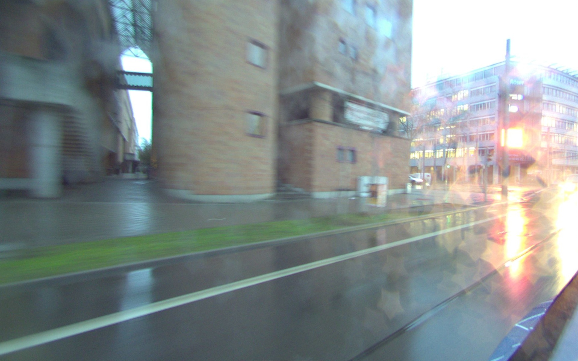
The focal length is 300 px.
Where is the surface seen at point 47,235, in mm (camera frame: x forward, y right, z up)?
(6430, -5119, -1206)

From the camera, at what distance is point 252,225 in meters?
8.73

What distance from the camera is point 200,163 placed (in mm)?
13562

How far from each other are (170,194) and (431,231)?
1111cm

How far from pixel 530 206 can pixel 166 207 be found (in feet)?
60.2

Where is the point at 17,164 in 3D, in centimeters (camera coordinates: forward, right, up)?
(1310, -1171, 54)

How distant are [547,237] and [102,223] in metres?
11.8

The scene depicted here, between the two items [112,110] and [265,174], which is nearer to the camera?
[265,174]

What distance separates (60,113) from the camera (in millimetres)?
12400

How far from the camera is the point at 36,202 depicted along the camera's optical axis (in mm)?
10653

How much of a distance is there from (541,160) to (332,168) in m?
68.2

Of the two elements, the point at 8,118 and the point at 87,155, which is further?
the point at 87,155

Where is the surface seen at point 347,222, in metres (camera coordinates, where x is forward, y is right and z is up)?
(9.74, 2.02, -1.42)

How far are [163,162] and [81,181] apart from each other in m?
6.50

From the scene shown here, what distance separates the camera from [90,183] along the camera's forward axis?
54.4 ft

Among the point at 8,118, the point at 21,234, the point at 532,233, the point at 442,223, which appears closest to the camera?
the point at 21,234

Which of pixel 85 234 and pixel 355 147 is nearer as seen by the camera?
pixel 85 234

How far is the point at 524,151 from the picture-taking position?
6112 centimetres

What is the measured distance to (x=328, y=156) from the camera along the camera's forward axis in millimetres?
18145

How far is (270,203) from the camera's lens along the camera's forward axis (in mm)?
14628

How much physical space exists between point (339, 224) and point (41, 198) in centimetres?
1101

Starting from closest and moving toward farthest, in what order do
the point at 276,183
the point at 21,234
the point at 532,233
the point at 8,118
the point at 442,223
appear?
the point at 21,234 < the point at 532,233 < the point at 442,223 < the point at 8,118 < the point at 276,183

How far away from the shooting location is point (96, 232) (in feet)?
22.8
